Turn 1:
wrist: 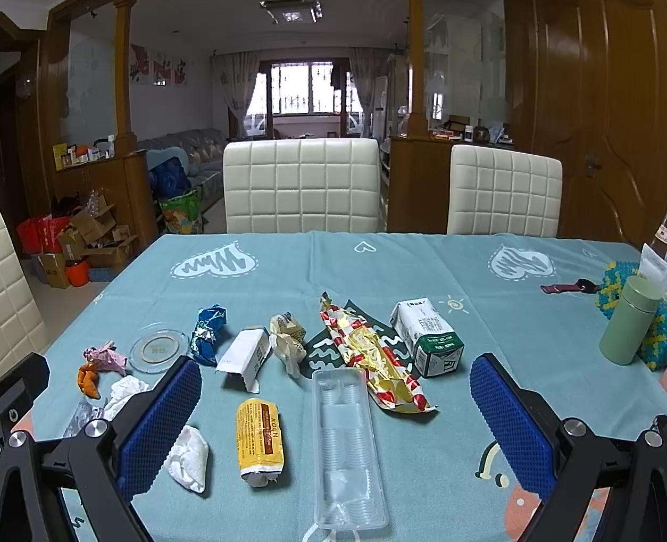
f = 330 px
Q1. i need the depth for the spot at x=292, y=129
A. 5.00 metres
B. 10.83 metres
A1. A

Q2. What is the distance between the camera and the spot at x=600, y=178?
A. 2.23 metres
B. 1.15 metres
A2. B

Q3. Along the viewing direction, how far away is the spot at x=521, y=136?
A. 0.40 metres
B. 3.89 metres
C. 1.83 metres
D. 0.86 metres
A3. C

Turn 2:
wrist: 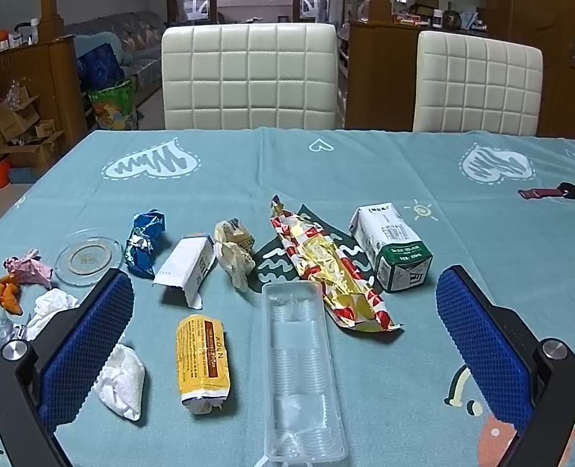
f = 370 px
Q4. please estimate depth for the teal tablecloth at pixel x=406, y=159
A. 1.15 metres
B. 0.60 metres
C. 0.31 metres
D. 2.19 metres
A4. B

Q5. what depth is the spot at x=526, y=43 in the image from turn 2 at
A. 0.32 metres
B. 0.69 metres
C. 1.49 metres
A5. C

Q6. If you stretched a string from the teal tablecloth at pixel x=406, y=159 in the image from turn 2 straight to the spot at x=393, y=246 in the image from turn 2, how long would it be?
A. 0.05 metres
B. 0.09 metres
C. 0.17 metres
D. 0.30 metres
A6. D

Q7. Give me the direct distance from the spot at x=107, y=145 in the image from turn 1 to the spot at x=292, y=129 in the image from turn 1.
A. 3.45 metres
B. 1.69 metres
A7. A

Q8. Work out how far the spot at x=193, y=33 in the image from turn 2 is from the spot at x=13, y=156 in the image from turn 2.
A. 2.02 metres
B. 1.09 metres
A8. A

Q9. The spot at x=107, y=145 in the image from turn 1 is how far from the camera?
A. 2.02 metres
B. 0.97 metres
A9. A

